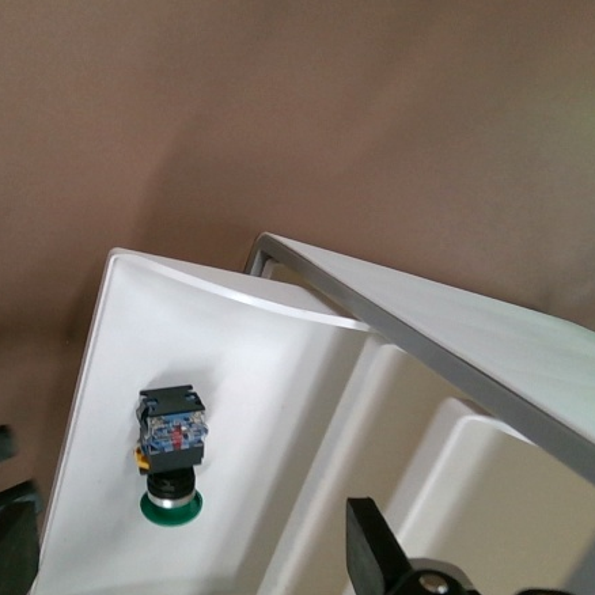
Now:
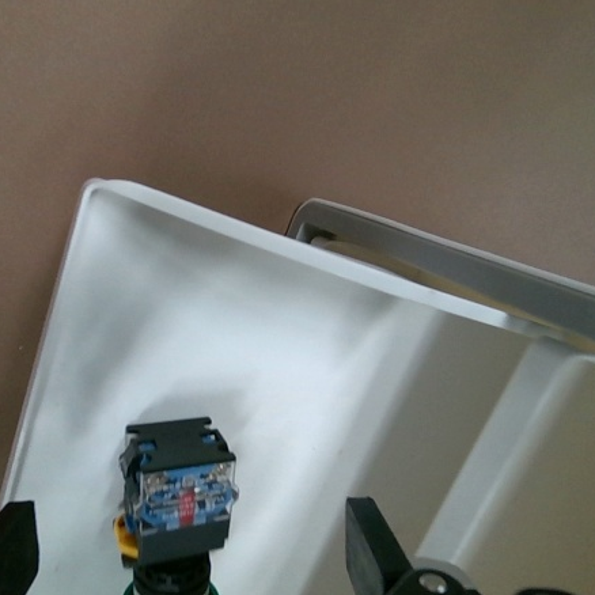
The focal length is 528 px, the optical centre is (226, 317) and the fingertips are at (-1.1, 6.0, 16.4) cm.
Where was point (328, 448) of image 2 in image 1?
[275, 404]
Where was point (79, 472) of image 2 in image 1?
[112, 421]
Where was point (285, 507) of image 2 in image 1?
[248, 444]
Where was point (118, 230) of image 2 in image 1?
[132, 278]
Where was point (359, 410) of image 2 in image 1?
[295, 379]
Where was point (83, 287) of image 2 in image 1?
[112, 314]
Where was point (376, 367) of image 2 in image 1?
[304, 350]
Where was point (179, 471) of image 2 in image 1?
[171, 416]
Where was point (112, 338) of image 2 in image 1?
[129, 342]
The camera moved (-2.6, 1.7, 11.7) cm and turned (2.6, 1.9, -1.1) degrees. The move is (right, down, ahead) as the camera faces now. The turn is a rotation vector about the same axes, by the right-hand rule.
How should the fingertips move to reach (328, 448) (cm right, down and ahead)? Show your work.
Same point in image 1: (275, 404)
Lens distortion: small
Without the rotation = (275, 404) rotated by (-2.6, -1.9, 1.1) degrees = (256, 429)
Parallax in x = 256 - 328 = -72 px
Pixels from centre = 256 - 226 = 30 px
Depth = (focal length * move right - pixels from centre * move ahead) / parallax = (528 * (-2.6) - 30 * 11.7) / (-72) = (-1372.8 - 351) / (-72) = -1723.8 / (-72) = 23.9 cm
Right of the camera = (x - centre x) * depth / focal length = (328 - 226) * 23.9 / 528 = 4.6 cm
Down from the camera = (y - centre y) * depth / focal length = (448 - 317) * 23.9 / 528 = 5.9 cm
From the fingertips = (right, down, depth) - fingertips = (4.6, 5.9, 23.9) - (-1.1, 6.0, 16.4) = (5.7, -0.1, 7.5) cm
Would the fingertips close on that exact spot? no
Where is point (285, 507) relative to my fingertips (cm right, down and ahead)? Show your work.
Same point in image 1: (248, 444)
Lens distortion: small
Without the rotation = (248, 444) rotated by (-2.6, -1.9, 1.1) degrees = (228, 470)
Parallax in x = 228 - 285 = -57 px
Pixels from centre = 228 - 226 = 2 px
Depth = (focal length * move right - pixels from centre * move ahead) / parallax = (528 * (-2.6) - 2 * 11.7) / (-57) = (-1372.8 - 23.4) / (-57) = -1396.2 / (-57) = 24.5 cm
Right of the camera = (x - centre x) * depth / focal length = (285 - 226) * 24.5 / 528 = 2.7 cm
Down from the camera = (y - centre y) * depth / focal length = (507 - 317) * 24.5 / 528 = 8.8 cm
From the fingertips = (right, down, depth) - fingertips = (2.7, 8.8, 24.5) - (-1.1, 6.0, 16.4) = (3.8, 2.8, 8.1) cm
Would the fingertips close on that exact spot? no
